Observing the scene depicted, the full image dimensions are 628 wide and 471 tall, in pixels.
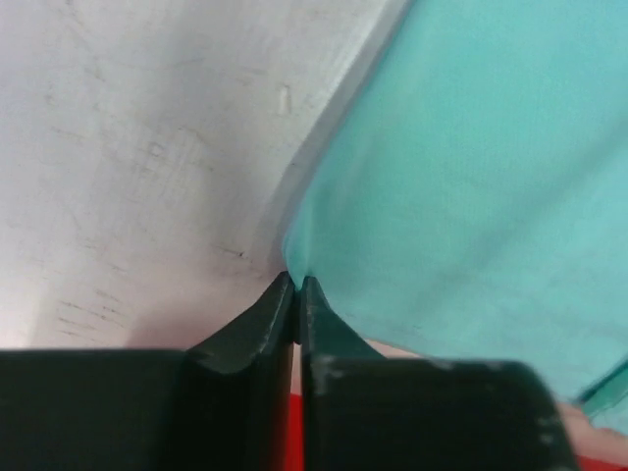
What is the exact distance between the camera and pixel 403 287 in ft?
0.550

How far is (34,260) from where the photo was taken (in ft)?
0.452

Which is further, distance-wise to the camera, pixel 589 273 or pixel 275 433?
pixel 589 273

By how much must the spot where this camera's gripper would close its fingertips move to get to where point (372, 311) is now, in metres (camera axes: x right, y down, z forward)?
(0.032, 0.015, 0.025)

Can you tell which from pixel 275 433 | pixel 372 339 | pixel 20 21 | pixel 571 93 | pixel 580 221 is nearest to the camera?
pixel 275 433

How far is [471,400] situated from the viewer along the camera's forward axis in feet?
0.102

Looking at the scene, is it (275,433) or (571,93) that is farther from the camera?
(571,93)

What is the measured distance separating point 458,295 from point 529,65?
98 mm

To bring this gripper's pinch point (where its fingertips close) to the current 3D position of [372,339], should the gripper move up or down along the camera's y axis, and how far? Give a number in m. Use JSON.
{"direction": "down", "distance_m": 0.030}

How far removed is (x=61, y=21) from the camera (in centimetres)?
9.7

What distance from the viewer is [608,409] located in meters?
0.245

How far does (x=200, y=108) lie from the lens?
11.4cm

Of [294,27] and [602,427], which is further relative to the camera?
[602,427]

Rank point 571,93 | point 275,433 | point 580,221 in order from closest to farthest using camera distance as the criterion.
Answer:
1. point 275,433
2. point 571,93
3. point 580,221

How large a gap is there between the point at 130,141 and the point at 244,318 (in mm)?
66

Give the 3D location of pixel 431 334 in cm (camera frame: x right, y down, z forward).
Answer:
(5.8, 4.6, 18.9)

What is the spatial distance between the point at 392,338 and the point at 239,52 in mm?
141

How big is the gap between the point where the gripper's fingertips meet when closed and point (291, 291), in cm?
2.7

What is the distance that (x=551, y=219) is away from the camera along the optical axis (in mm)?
155

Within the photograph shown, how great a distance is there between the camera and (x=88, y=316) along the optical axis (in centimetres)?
15.6

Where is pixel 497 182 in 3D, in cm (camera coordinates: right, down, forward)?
(6.8, -2.1, 14.2)

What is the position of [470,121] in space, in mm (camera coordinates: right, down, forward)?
(52, -39, 127)

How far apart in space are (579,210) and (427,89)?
8.8 centimetres

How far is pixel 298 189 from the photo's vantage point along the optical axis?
134 mm

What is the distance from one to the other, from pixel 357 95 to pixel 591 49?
74 millimetres

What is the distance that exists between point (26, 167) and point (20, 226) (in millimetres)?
24

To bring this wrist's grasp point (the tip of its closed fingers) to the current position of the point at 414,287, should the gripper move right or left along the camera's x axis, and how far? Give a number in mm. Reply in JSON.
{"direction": "right", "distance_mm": 50}
